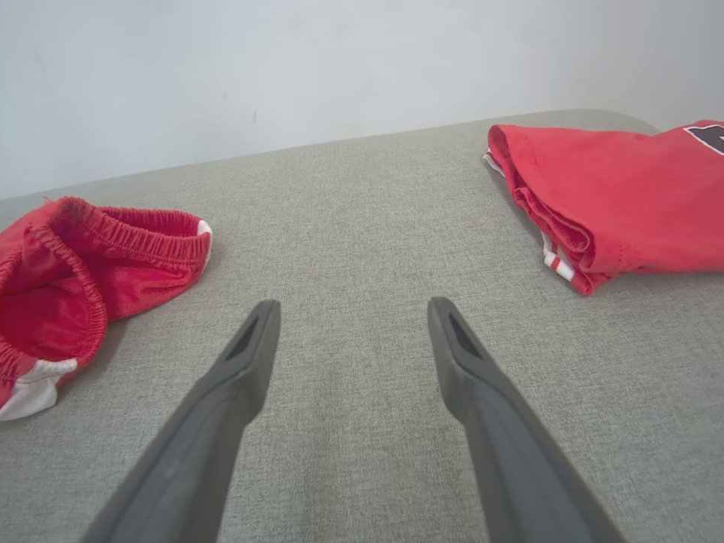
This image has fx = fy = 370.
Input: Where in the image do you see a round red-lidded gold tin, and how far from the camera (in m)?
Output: No round red-lidded gold tin in view
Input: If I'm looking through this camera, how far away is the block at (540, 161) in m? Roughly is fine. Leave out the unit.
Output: Not in the image
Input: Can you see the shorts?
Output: Yes
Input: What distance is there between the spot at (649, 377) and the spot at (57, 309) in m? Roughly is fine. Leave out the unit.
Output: 0.30
